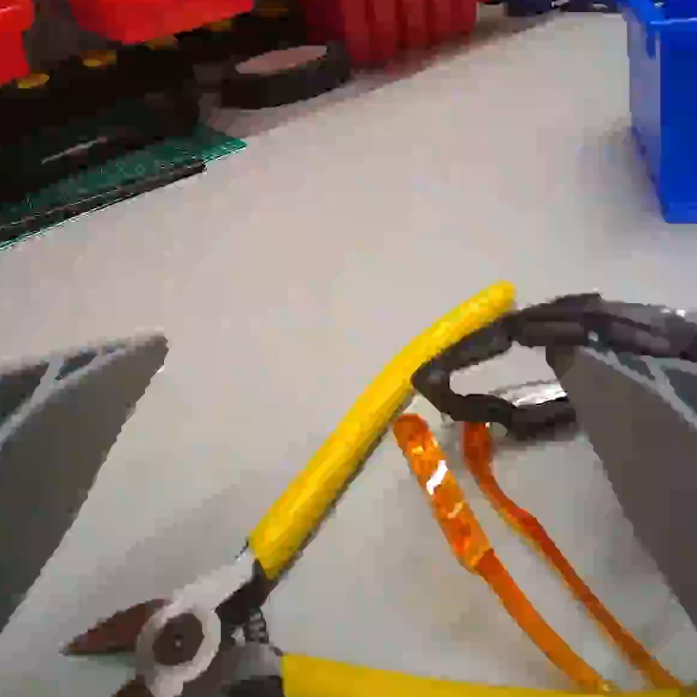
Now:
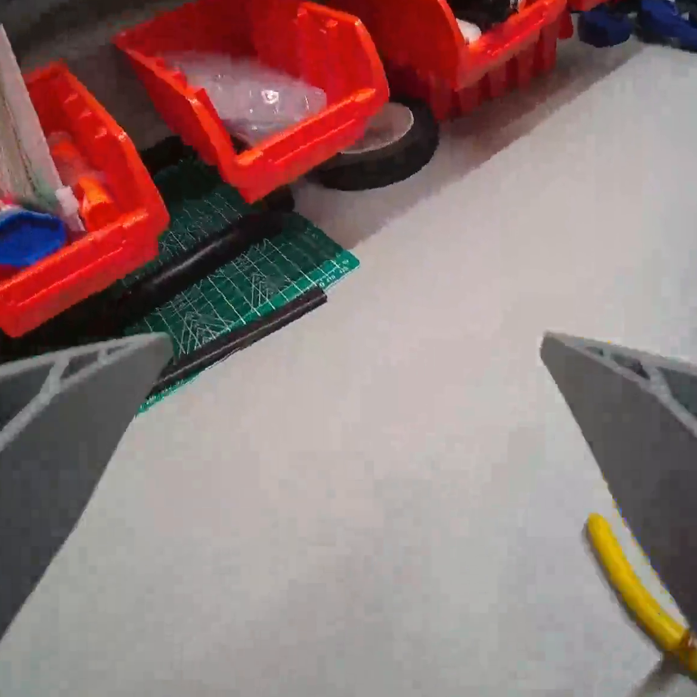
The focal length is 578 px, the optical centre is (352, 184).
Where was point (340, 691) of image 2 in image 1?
hidden
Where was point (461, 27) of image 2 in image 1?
out of view
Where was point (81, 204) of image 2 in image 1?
out of view
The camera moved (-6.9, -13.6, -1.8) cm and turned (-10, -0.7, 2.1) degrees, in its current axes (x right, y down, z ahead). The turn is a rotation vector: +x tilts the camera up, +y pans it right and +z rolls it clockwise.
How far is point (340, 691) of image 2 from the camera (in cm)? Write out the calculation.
Same point in image 1: hidden, so can't triangulate
Depth ~ 18.5 cm
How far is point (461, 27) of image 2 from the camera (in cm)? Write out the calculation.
Same point in image 1: out of view, so can't triangulate
Depth ~ 34.1 cm
